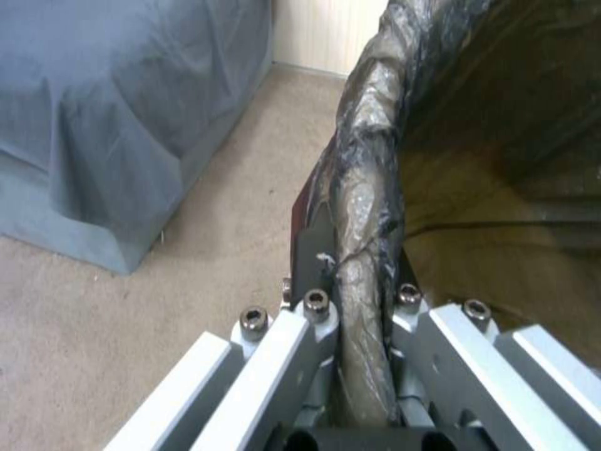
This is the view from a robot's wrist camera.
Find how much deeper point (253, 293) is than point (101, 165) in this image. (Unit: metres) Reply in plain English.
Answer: It's 0.145m deeper.
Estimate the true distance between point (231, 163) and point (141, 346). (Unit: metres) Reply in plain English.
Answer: Roughly 0.385m.
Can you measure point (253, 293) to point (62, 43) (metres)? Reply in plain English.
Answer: About 0.363m, straight-line.
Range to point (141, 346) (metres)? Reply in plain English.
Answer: Approximately 0.471m.
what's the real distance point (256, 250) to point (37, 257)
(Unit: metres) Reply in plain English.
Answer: About 0.401m apart.
